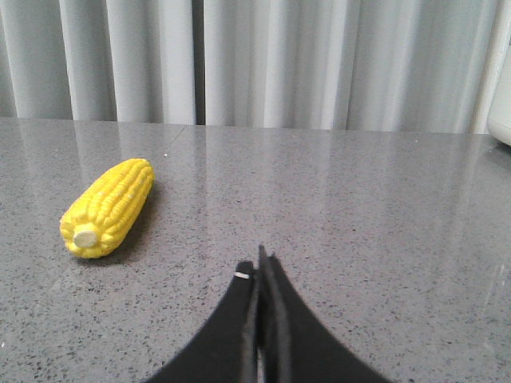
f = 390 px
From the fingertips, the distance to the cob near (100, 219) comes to 21 cm.
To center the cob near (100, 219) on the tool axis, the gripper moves 12 cm to the left and 6 cm down.
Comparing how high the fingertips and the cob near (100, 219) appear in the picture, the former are lower.
